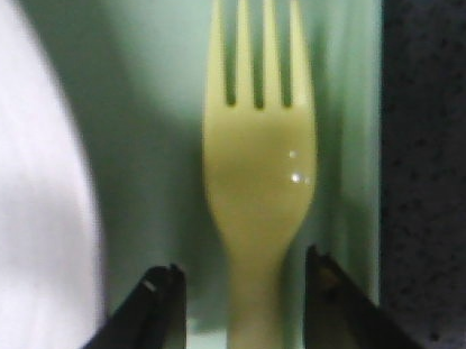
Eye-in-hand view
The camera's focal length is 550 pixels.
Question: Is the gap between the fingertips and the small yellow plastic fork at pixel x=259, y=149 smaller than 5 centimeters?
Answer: Yes.

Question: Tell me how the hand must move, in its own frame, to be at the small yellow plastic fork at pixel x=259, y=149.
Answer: Right: 0.3 centimeters, then up: 3.0 centimeters, then forward: 1.5 centimeters.

